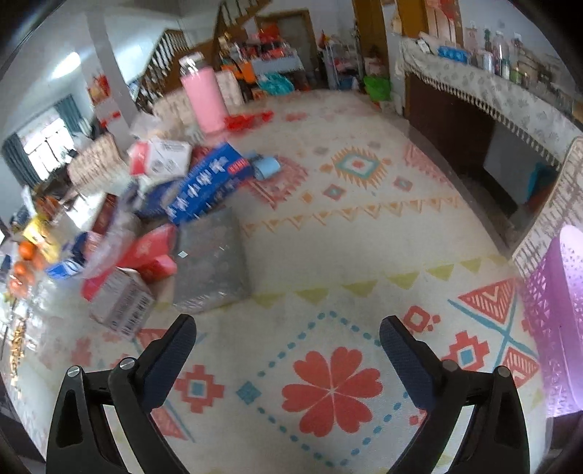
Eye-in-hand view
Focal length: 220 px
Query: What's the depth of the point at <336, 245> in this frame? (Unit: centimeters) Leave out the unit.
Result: 16.5
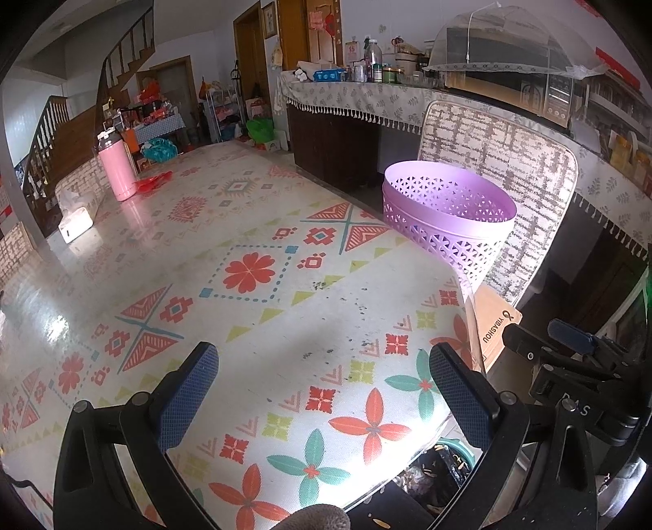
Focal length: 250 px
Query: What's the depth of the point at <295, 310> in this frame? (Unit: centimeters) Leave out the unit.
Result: 20.3
